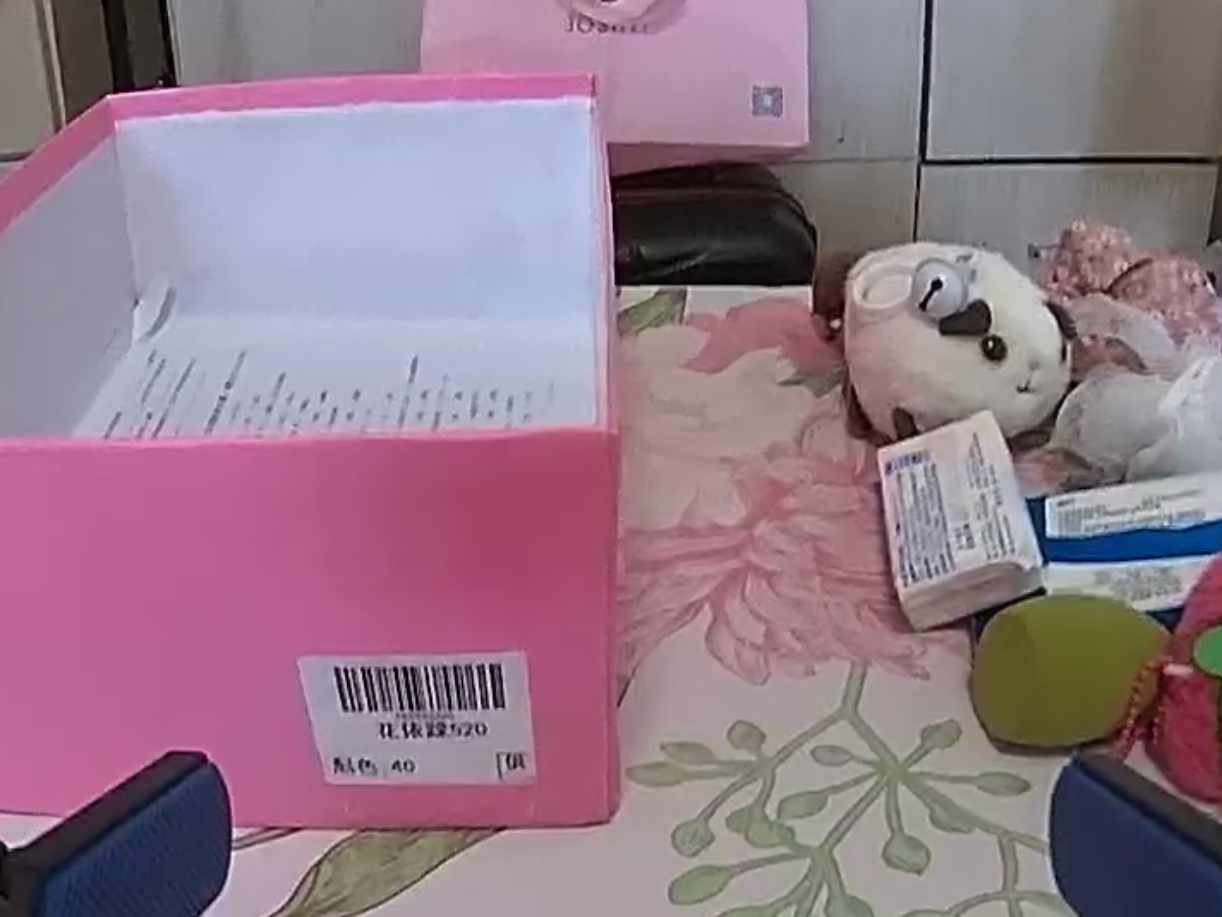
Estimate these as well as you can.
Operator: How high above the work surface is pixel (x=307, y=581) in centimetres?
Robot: Its height is 7.7 centimeters.
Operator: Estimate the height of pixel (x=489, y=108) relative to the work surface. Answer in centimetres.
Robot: Its height is 10.1 centimeters.
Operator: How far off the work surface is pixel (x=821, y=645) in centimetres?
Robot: It's 0.0 centimeters up.
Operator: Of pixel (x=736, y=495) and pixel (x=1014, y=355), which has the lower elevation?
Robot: It's pixel (x=736, y=495).
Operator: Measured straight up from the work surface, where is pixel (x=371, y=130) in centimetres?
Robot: Its height is 9.4 centimeters.
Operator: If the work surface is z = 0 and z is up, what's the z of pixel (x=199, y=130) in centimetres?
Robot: It's 9.8 centimeters up.
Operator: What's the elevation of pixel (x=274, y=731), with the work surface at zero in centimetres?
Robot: It's 3.4 centimeters up.
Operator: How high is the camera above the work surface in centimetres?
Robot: The camera is at 22.8 centimeters.
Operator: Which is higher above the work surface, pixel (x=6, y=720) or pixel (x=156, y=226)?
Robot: Pixel (x=156, y=226) is higher.
